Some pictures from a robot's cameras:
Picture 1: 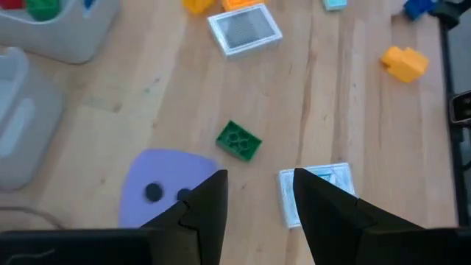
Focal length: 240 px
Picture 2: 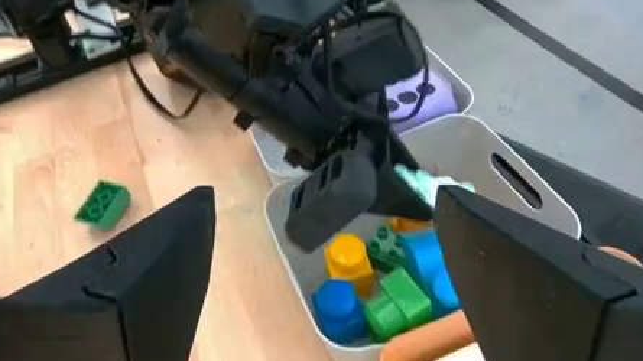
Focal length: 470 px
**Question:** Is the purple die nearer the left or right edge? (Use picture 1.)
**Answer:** Left

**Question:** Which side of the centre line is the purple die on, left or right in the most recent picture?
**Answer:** Right

